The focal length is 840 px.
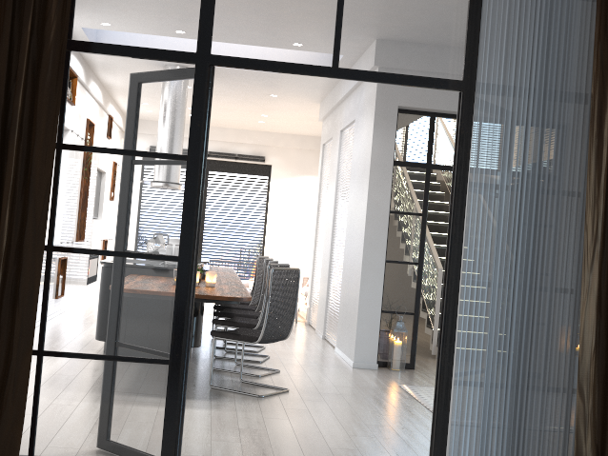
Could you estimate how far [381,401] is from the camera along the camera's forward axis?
6.87 meters

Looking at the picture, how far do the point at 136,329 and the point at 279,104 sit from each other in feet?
30.7

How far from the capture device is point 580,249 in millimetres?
4219

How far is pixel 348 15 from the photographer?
14.3 feet

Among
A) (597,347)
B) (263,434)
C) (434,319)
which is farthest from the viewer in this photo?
(434,319)

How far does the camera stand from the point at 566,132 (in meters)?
4.23

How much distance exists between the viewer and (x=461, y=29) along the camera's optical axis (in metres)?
4.43

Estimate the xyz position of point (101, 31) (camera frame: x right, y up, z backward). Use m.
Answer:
(-1.02, 0.99, -4.23)

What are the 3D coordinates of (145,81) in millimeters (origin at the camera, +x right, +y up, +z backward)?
(-803, 742, -4253)

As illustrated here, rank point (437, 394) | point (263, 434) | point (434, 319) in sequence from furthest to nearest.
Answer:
point (434, 319)
point (263, 434)
point (437, 394)

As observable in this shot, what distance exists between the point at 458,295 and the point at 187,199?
1489 millimetres

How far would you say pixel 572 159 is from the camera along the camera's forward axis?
13.8ft

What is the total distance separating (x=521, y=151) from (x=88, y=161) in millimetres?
2158

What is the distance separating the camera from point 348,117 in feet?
34.0

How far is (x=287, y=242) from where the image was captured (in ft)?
55.5

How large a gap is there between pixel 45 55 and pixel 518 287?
8.28ft

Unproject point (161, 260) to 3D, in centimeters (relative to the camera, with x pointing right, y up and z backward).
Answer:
(-72, -16, -425)

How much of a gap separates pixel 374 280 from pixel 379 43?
14.8ft

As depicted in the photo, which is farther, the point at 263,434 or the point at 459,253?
the point at 263,434

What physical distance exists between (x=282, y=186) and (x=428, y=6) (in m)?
12.5

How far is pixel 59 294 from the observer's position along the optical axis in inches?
165

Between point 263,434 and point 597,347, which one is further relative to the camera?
point 263,434

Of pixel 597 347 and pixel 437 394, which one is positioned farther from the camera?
pixel 437 394
